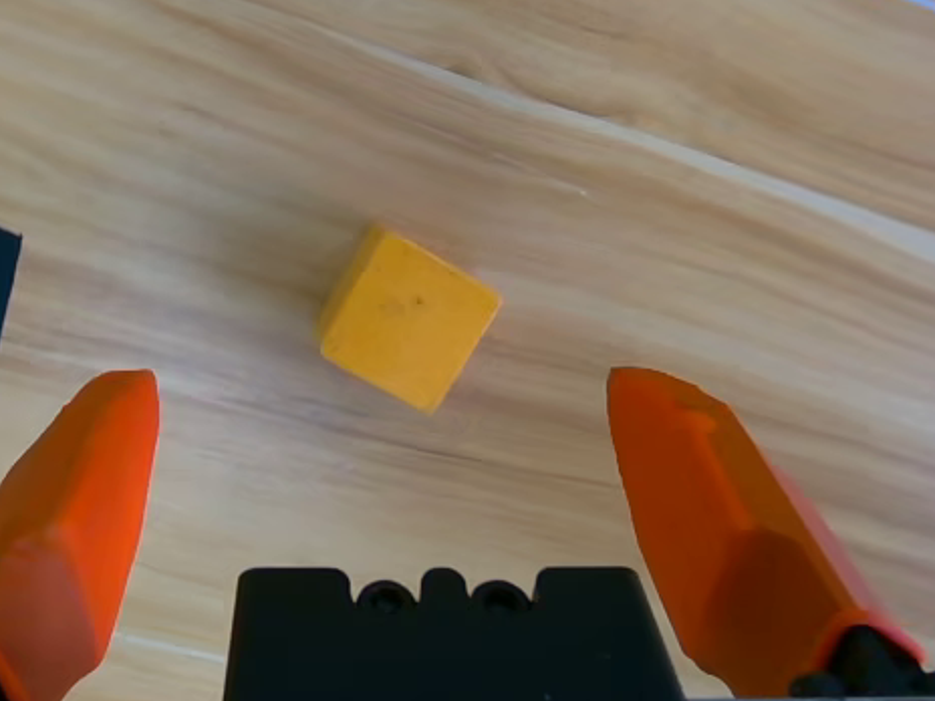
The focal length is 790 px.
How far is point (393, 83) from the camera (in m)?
0.244
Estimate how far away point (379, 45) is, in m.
0.241
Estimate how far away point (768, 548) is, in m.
0.101
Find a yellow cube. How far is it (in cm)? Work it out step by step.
Location: (404, 317)
Endpoints: (367, 382), (440, 259)
Span in pixels = √((440 − 367)² + (382 − 259)²) = 143 px
Real span ≈ 4.0 cm
Depth = focal length × real span ÷ span in pixels = 790 × 4.0 ÷ 143 = 22.1 cm
